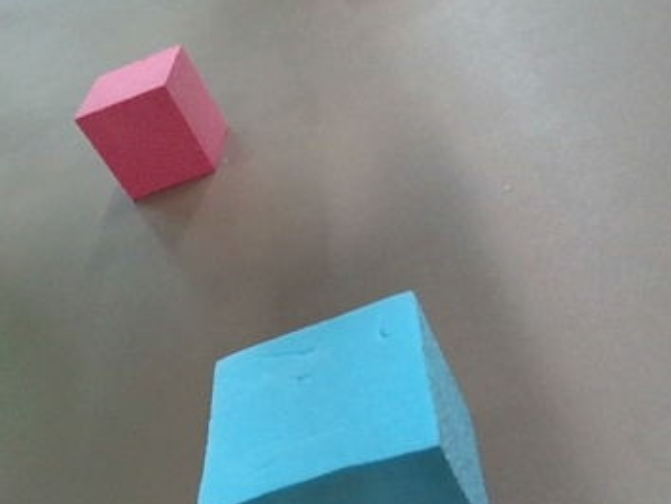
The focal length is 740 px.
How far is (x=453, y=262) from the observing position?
0.31m

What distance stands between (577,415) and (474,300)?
0.07 metres

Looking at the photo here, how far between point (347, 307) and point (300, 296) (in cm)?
2.9

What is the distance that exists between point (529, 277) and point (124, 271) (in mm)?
233

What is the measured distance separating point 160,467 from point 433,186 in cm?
17.9

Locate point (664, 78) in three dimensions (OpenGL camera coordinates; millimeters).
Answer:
(161, 85, -352)

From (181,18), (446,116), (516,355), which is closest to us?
(516,355)

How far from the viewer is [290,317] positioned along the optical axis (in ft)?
1.06

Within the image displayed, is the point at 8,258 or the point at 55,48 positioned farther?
the point at 55,48

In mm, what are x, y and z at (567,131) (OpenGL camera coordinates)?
(112, 58, -351)

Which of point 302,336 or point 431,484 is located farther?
point 302,336

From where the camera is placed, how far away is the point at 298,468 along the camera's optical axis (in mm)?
175

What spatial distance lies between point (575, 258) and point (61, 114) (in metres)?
0.53

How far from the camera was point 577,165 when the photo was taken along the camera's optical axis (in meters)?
0.33

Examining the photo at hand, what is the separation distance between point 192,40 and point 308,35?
15.2 centimetres

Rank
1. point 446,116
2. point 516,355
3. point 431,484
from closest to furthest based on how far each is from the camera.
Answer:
1. point 431,484
2. point 516,355
3. point 446,116

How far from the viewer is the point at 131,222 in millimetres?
461

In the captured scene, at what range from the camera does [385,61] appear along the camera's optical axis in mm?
498

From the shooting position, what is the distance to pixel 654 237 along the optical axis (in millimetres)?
271

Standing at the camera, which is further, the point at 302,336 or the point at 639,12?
the point at 639,12

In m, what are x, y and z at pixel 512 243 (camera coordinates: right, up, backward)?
(0.074, 0.004, -0.303)

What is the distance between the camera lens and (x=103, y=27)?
863 mm

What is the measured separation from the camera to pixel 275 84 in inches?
21.36
